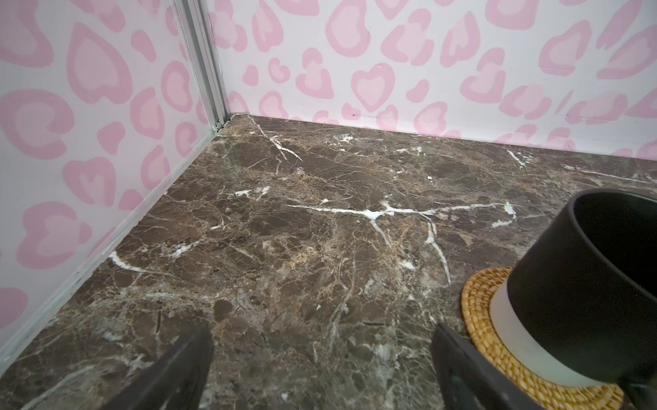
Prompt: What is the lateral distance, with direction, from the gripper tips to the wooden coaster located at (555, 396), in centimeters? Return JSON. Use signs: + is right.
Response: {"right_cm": 16.3}

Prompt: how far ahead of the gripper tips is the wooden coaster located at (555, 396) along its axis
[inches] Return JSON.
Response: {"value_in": 0.9}

